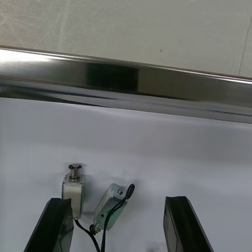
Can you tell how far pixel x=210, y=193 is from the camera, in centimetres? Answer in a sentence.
Pixel x=210, y=193 lies at roughly 12.7 cm from the camera.
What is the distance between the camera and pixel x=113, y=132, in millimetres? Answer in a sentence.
Pixel x=113, y=132 is at a depth of 113 mm.
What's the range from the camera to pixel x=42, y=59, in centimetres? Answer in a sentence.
Seen from the camera, pixel x=42, y=59 lies at a depth of 7.4 cm.
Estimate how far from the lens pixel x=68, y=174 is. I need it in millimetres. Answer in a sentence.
Pixel x=68, y=174 has a depth from the camera of 116 mm.
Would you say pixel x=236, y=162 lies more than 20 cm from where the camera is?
no
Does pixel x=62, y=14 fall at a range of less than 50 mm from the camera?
no
